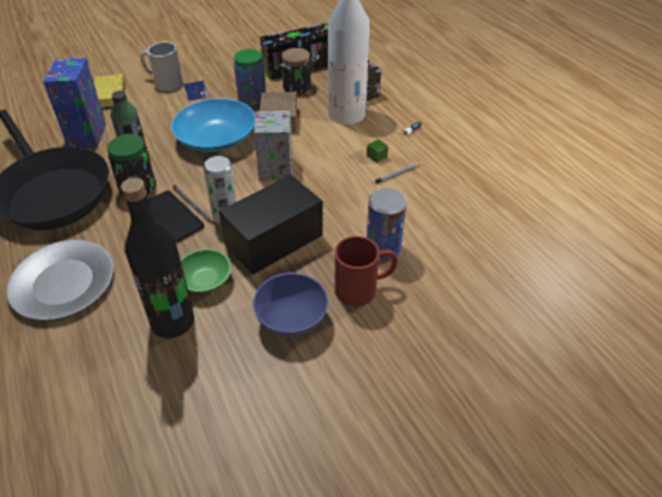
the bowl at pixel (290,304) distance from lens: 40.8 inches.
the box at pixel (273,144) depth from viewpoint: 47.3 inches.
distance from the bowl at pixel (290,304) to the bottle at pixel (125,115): 22.2 inches.
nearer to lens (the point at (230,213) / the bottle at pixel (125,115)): The point at (230,213).
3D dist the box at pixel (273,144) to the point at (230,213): 8.3 inches.
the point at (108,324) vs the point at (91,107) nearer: The point at (108,324).
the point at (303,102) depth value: 57.9 inches.
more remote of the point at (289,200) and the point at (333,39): The point at (333,39).
